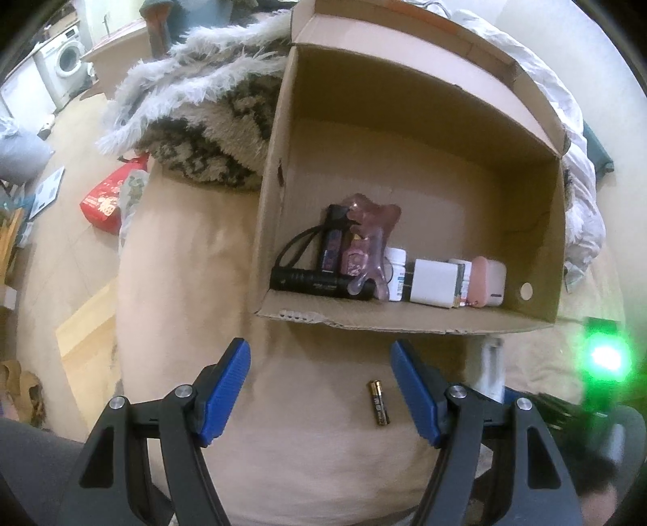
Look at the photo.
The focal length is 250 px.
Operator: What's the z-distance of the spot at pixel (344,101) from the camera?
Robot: Roughly 182 millimetres
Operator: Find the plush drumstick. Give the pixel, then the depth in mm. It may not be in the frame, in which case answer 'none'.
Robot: none
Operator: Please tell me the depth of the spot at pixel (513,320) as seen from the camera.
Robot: Roughly 184 millimetres
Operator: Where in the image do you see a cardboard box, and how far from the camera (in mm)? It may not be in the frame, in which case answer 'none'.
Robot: (404,319), 160 millimetres
